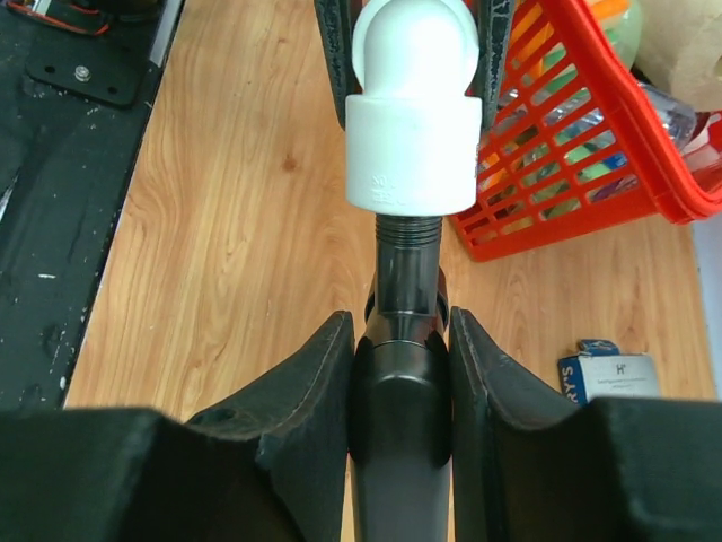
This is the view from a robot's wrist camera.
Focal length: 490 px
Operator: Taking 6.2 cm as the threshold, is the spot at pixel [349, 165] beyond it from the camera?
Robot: Yes.
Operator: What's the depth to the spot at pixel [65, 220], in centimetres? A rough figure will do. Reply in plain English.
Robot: It's about 35 cm away.
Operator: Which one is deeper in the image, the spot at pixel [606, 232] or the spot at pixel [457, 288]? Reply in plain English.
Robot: My answer is the spot at pixel [606, 232].
